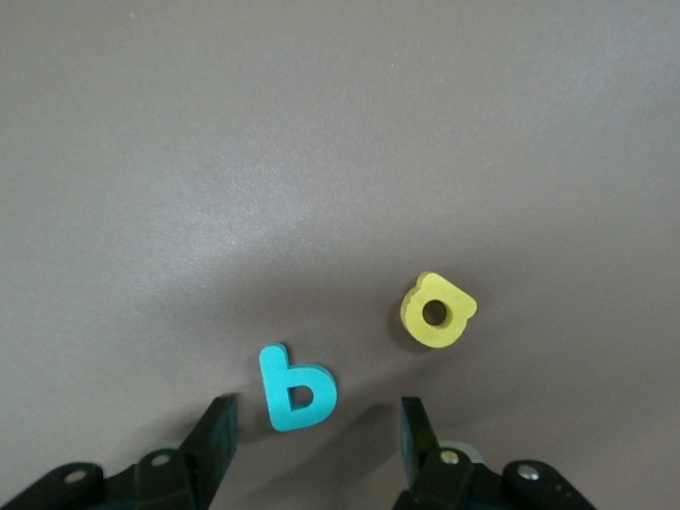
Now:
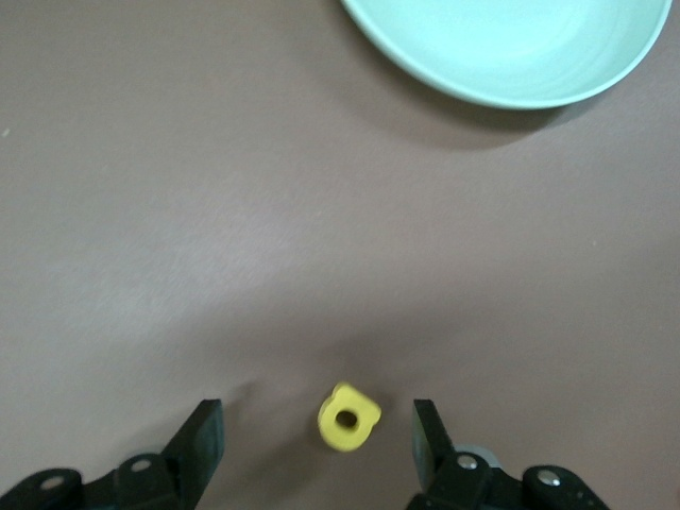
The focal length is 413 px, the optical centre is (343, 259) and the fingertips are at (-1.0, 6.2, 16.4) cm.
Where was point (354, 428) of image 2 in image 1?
[444, 324]
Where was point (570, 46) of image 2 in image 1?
out of view
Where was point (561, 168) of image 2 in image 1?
out of view
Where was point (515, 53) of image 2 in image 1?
out of view
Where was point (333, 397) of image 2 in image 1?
[418, 286]
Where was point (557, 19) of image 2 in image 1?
out of view
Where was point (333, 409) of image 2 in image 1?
[419, 300]
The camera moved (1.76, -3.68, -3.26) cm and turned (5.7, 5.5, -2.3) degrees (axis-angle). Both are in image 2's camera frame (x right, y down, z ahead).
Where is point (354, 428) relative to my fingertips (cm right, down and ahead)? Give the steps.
Same point in image 1: (444, 324)
Lens distortion: small
Corrected for the turn = (444, 324) rotated by (-5.7, -5.5, 2.3) degrees = (401, 369)
Disparity in y = 369 - 428 = -59 px
Pixels from centre = 369 - 259 = 110 px
Depth = (focal length × move down - pixels from centre × move ahead) / disparity = (413 × (-3.68) - 110 × (-3.26)) / (-59) = (-1519.84 - (-358.6)) / (-59) = -1161.24 / (-59) = 19.7 cm
Right of the camera = (x - centre x) × depth / focal length = (354 - 343) × 19.7 / 413 = 0.5 cm
Down from the camera = (y - centre y) × depth / focal length = (428 - 259) × 19.7 / 413 = 8.1 cm
Offset = (right, down, depth) - fingertips = (0.5, 8.1, 19.7) - (-1.0, 6.2, 16.4) = (1.5, 1.9, 3.3) cm
Between the fingers? no
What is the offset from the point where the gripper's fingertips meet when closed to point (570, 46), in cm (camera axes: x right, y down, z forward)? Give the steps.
Same point in image 1: out of view, so can't triangulate
Depth by eye ≈ 22.6 cm
Right of the camera ≈ 12.6 cm
Down from the camera ≈ -11.8 cm
Offset = (right, down, depth) - fingertips = (12.6, -11.8, 22.6) - (-1.0, 6.2, 16.4) = (13.6, -18.0, 6.2) cm
Between the fingers? no
